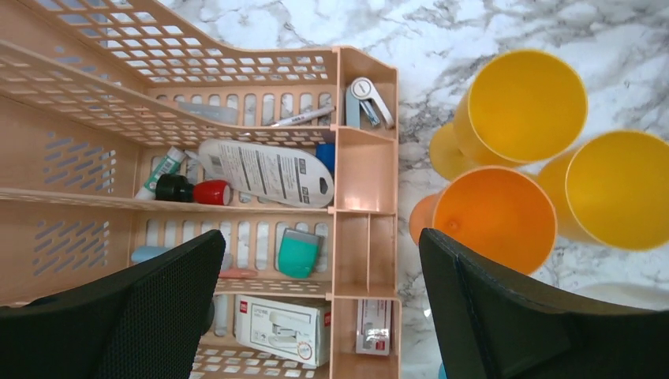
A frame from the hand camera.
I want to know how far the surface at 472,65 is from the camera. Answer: About 0.416 m.
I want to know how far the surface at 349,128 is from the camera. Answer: About 0.331 m.
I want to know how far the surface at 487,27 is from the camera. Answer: About 0.419 m.
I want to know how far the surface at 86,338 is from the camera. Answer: About 0.067 m.
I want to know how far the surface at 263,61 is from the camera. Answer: About 0.374 m.
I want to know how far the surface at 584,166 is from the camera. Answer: About 0.279 m.
